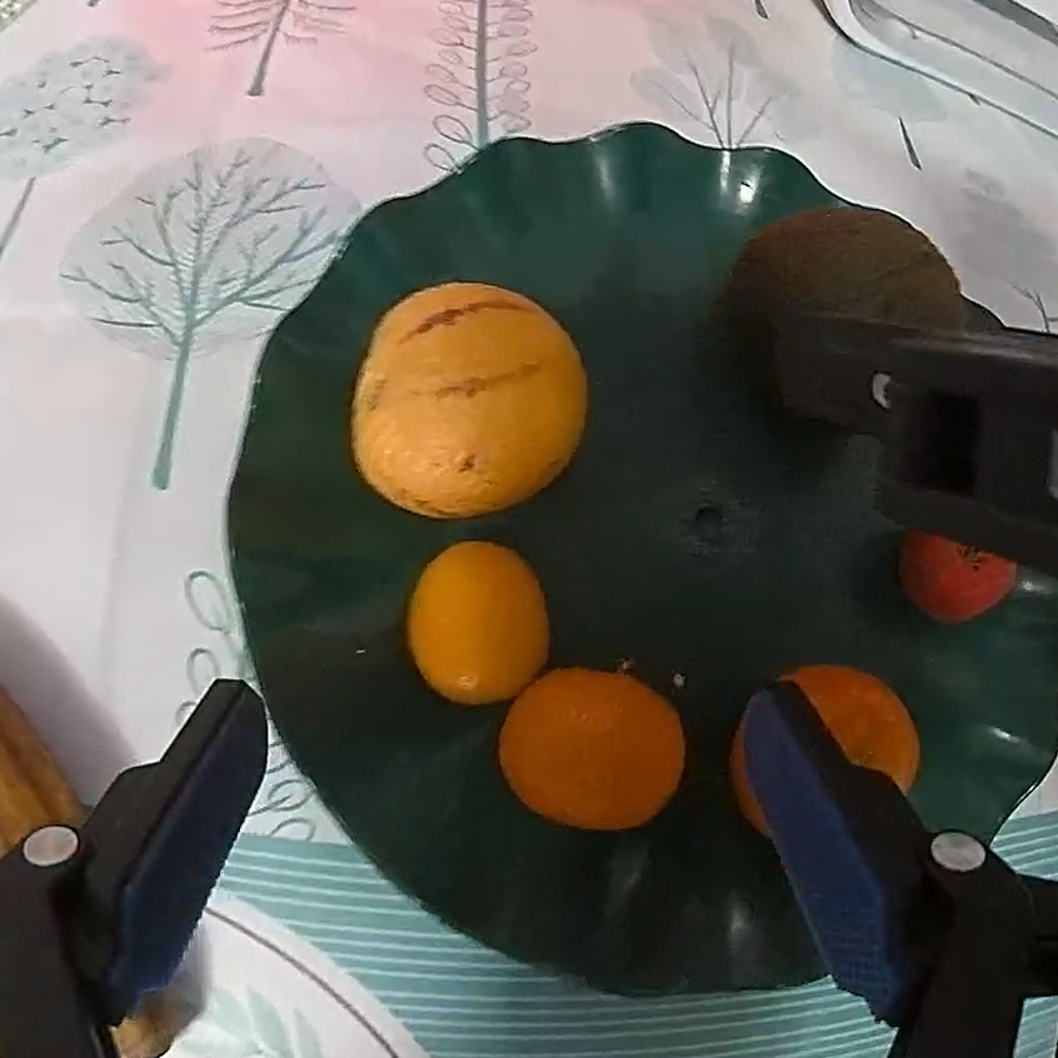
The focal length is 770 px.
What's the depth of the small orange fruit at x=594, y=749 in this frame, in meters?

around 0.149 meters

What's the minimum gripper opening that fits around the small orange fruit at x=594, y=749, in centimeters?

around 4.0 centimeters

